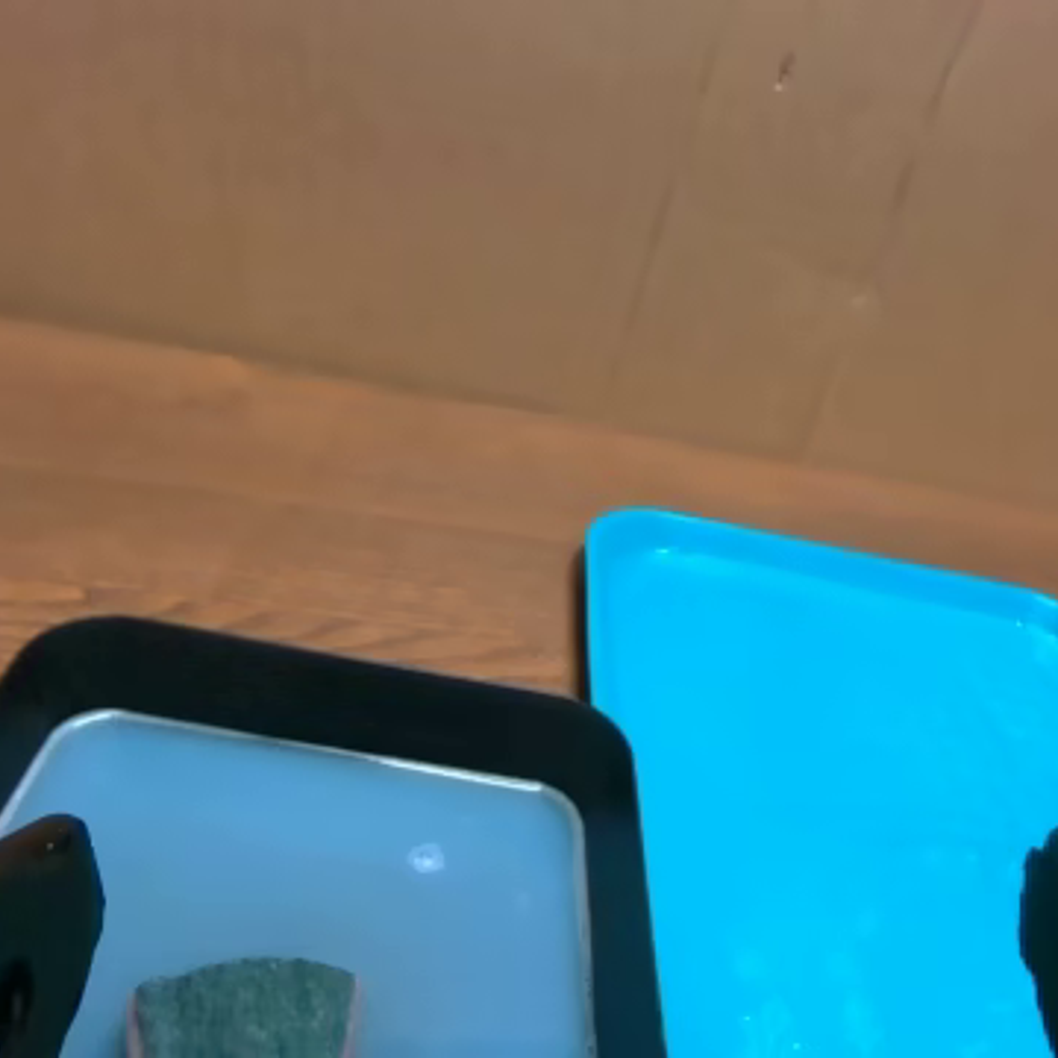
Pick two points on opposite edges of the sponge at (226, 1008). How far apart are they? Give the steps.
Physical span ≈ 5.0 cm
Edges: (130, 1008), (354, 1008)
Span in the image = 354 - 130 = 224 px
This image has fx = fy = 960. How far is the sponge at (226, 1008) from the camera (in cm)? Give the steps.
Depth = focal length × physical span / span in the image = 960 × 5.0 / 224 = 21.4 cm
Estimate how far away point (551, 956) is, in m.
0.272
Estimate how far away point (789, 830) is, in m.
0.348
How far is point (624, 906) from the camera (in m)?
0.282
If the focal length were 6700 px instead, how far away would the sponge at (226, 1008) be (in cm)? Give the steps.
Depth = focal length × physical span / span in the image = 6700 × 5.0 / 224 = 149.6 cm
